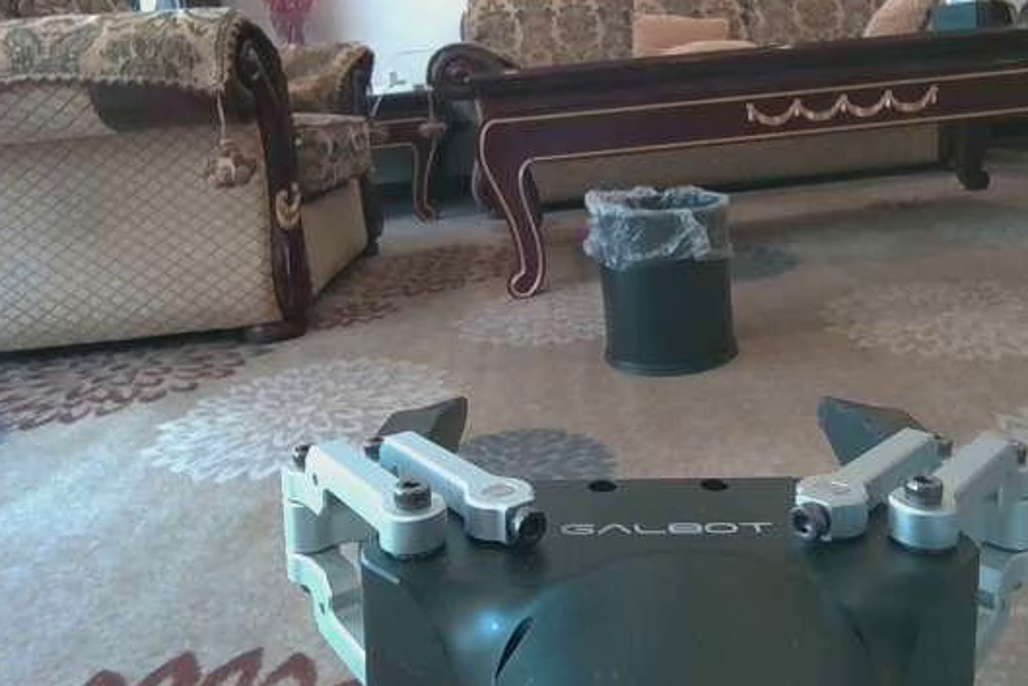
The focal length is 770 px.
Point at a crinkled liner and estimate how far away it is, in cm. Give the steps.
Position in the image: (640, 226)
Edge pixels: (590, 231), (726, 221)
Size in the image = sqrt((726 - 590)**2 + (231 - 221)**2) = 136 px
Physical size ~ 21.2 cm
Distance from the camera = focal length * physical size / size in the image = 770 * 21.2 / 136 = 120.0 cm
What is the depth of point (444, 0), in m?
3.68
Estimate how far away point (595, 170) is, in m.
2.83
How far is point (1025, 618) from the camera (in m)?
0.60
